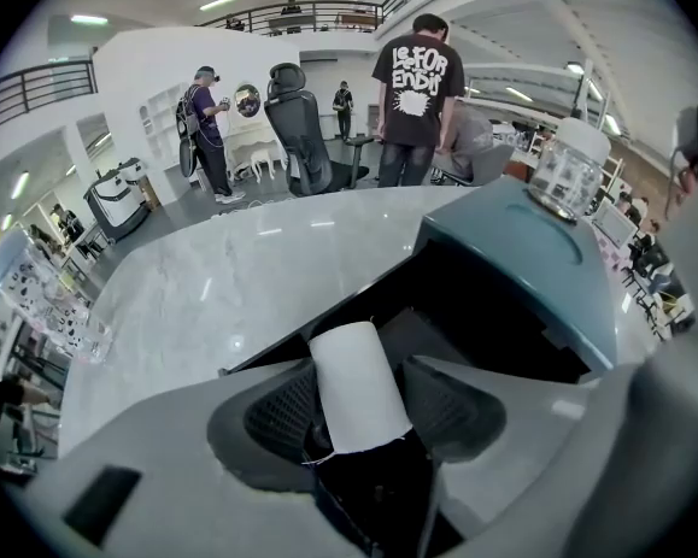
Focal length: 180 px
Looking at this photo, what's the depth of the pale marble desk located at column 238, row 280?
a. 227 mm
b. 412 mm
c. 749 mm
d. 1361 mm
a
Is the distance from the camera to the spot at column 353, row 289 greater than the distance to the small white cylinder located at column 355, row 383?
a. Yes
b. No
a
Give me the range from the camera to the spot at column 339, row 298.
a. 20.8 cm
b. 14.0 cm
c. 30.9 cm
a
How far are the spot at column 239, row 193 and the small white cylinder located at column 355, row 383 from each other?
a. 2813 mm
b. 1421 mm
a
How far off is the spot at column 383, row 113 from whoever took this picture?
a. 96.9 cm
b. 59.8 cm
a
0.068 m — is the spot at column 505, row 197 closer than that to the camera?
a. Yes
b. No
b
